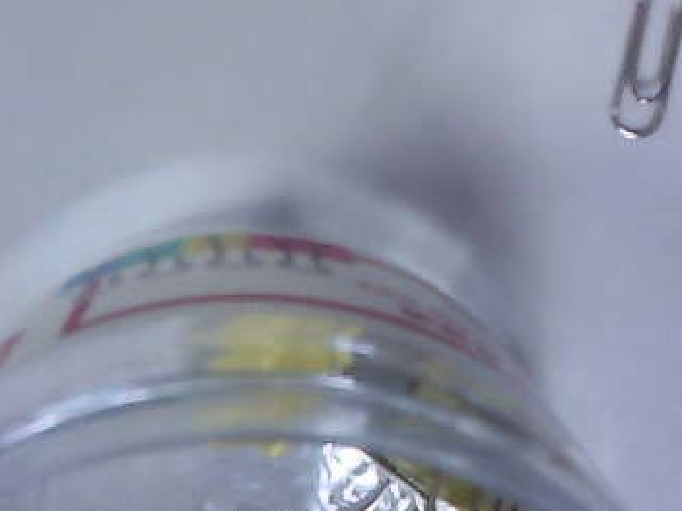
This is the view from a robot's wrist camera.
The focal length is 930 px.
Prompt: Distance of the surface at column 435, row 159 from the lens?
A) 46.4 cm B) 25.7 cm C) 14.2 cm D) 83.8 cm
Response: C

Prompt: how far away is the surface at column 514, row 112 from the box @ column 268, row 409
A) 21.5 cm B) 11.2 cm C) 5.9 cm
Response: C

Prompt: What's the distance from my viewpoint to the box @ column 268, row 409?
A) 28.3 cm B) 7.5 cm C) 3.8 cm D) 14.5 cm
Response: D

